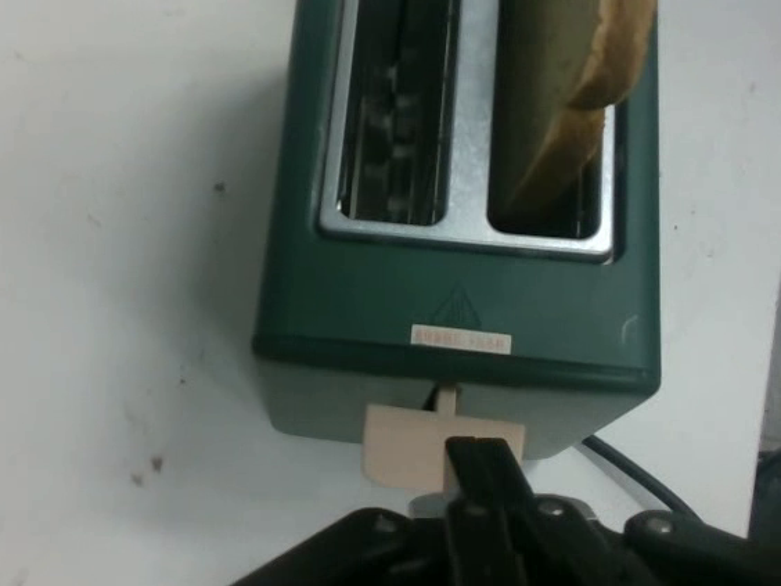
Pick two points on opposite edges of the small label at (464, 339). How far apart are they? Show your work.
Physical size ≈ 2.9 cm
Endpoints: (412, 334), (510, 344)
Size in the image = √((510 − 412)² + (344 − 334)²) = 99 px
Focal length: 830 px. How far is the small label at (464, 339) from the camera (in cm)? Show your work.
Distance from the camera = focal length × physical size ÷ size in the image = 830 × 2.9 ÷ 99 = 24.3 cm
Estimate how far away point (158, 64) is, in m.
0.460
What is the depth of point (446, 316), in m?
0.254
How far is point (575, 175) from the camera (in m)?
0.276
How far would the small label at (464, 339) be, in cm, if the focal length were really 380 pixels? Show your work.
Distance from the camera = focal length × physical size ÷ size in the image = 380 × 2.9 ÷ 99 = 11.1 cm
